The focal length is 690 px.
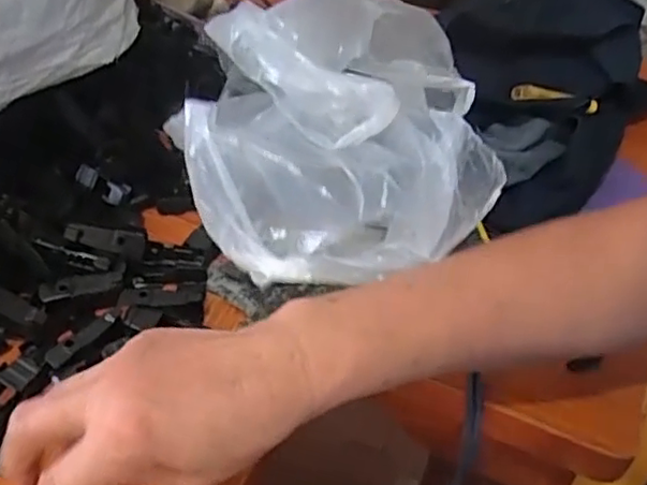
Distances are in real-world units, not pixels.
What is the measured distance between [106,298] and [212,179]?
16.5 centimetres

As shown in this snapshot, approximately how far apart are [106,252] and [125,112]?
0.156 meters

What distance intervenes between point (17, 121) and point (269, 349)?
0.333 metres

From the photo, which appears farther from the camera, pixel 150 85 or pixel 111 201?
pixel 150 85

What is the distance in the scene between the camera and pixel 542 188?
0.524 m

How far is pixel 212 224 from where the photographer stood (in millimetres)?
347

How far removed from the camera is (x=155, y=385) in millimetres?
304

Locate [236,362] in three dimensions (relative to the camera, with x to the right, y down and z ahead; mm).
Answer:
(-40, 55, 319)

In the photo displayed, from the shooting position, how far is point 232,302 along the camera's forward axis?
472 mm

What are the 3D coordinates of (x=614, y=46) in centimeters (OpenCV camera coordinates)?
(25.6, -17.3, 60.1)

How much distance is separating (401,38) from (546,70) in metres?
0.191

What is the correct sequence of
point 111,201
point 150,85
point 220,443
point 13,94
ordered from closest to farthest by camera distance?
point 220,443
point 13,94
point 111,201
point 150,85

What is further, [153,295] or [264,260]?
[153,295]

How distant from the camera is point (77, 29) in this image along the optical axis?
0.490 m

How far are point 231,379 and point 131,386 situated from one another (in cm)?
4.4

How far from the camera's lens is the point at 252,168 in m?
0.350

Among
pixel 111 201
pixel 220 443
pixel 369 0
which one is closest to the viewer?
pixel 220 443

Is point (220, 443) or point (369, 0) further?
point (369, 0)

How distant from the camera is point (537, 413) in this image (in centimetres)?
43.0

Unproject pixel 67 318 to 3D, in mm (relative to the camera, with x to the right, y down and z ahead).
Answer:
(-170, 50, 454)

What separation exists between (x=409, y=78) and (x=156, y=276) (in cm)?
22.0

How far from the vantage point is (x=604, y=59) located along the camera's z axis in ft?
1.967

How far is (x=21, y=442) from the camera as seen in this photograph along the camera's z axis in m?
0.314
